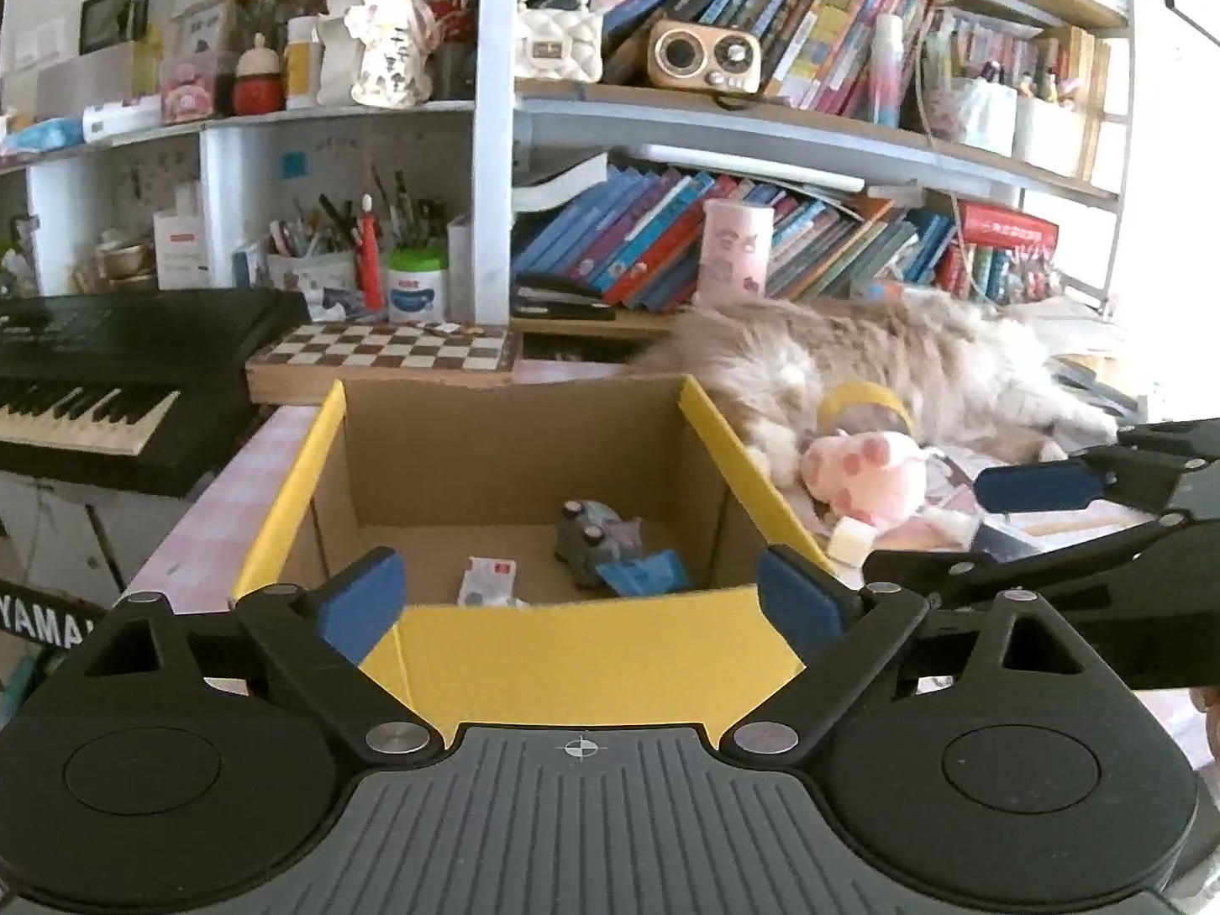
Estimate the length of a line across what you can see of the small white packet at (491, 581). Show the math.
Actual span ≈ 3.1 cm
Edge pixels: (462, 581), (513, 581)
Span in the image = 513 − 462 = 51 px
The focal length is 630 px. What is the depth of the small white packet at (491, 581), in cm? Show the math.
Distance = focal length × actual span / span in the image = 630 × 3.1 / 51 = 38.3 cm
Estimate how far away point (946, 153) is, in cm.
66.6
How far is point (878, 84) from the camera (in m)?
0.676
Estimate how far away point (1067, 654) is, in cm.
6.4
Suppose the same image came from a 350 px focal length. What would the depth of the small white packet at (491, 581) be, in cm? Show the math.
Distance = focal length × actual span / span in the image = 350 × 3.1 / 51 = 21.3 cm
